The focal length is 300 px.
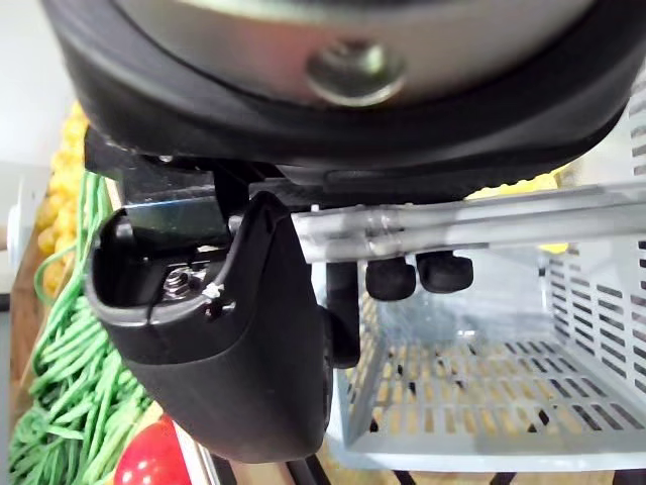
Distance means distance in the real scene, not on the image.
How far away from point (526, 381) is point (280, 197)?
284mm

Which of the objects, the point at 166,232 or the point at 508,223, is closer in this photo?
the point at 166,232

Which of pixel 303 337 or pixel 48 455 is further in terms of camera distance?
pixel 48 455

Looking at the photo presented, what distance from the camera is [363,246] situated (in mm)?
96

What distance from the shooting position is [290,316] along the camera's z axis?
0.069 m

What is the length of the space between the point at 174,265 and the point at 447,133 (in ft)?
0.190

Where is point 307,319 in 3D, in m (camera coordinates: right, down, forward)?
(-0.006, 0.019, 0.078)

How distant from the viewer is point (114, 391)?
32.4cm

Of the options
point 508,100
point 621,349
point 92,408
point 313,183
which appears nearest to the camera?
point 508,100

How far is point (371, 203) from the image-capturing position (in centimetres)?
8.4

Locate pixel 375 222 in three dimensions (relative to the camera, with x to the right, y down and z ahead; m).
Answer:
(0.014, -0.007, 0.094)

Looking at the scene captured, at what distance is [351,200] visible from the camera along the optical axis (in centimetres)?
8.2

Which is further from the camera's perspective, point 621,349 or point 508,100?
point 621,349

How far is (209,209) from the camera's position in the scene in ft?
0.195

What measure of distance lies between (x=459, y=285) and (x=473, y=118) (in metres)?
0.082

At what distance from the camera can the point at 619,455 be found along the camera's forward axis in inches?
7.53

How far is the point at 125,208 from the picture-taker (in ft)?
0.199

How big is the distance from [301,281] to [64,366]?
436 millimetres

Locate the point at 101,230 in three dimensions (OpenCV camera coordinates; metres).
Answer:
(-0.048, -0.003, 0.064)

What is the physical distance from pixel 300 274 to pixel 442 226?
0.046 metres

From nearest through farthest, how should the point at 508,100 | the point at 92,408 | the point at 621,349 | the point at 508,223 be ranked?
1. the point at 508,100
2. the point at 508,223
3. the point at 621,349
4. the point at 92,408

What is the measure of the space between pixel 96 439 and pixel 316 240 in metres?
0.383

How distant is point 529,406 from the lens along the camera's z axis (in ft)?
0.768
